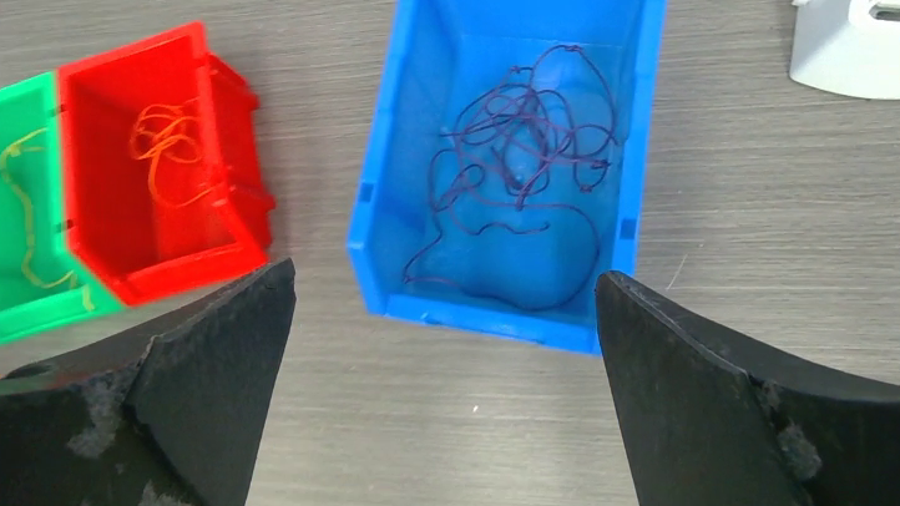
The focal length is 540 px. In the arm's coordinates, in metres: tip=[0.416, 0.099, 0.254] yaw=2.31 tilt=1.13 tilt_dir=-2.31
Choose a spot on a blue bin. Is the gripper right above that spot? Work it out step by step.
Blue bin: at (390, 165)
Where the gripper would land: (505, 315)
Offset right in the image ≈ -0.060 m
Offset up in the image ≈ 0.084 m
Image right, in the arm's axes = (cos(yaw), sin(yaw)) = (cos(2.31), sin(2.31)) = (-0.674, 0.739)
Image up, in the arm's axes = (-sin(yaw), cos(yaw)) = (-0.739, -0.674)
Move = offset right × image right + offset up × image up = -0.060 × (-0.674, 0.739) + 0.084 × (-0.739, -0.674) = (-0.022, -0.101) m
Target = tip + move = (0.416, 0.099) + (-0.022, -0.101) = (0.394, -0.002) m
Distance to move = √((-0.022)² + (-0.101)²) = 0.103 m
Lined up (within 0.02 m)? 0.103 ≥ 0.02, so no
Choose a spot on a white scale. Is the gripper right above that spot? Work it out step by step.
White scale: at (895, 1)
Where the gripper would land: (505, 315)
Offset right in the image ≈ 0.227 m
Offset up in the image ≈ 0.172 m
Image right, in the arm's axes = (cos(yaw), sin(yaw)) = (cos(2.31), sin(2.31)) = (-0.674, 0.739)
Image up, in the arm's axes = (-sin(yaw), cos(yaw)) = (-0.739, -0.674)
Move = offset right × image right + offset up × image up = 0.227 × (-0.674, 0.739) + 0.172 × (-0.739, -0.674) = (-0.280, 0.052) m
Target = tip + move = (0.416, 0.099) + (-0.280, 0.052) = (0.136, 0.151) m
Distance to move = √((-0.280)² + 0.052²) = 0.285 m
Lined up (within 0.02 m)? 0.285 ≥ 0.02, so no
